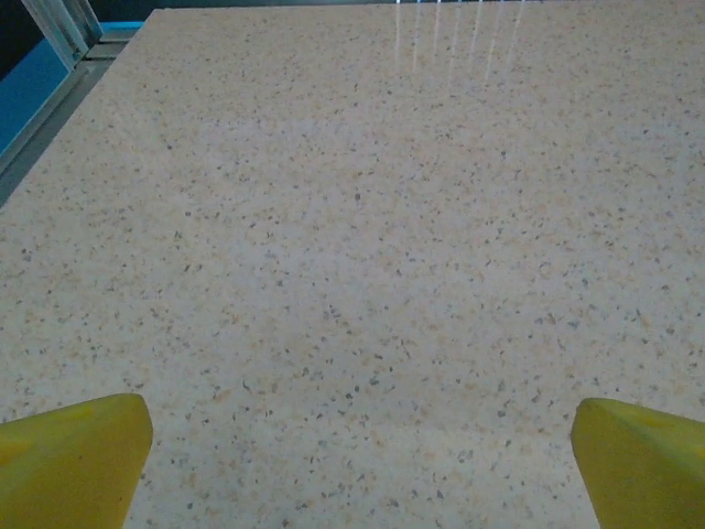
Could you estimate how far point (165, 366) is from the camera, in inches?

roughly 7.7in

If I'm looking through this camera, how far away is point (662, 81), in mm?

roughly 296mm

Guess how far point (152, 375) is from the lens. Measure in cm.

roughly 19.3cm

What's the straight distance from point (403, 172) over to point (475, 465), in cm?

roughly 16.4cm

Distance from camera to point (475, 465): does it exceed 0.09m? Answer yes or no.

yes

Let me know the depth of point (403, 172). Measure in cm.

roughly 25.8cm

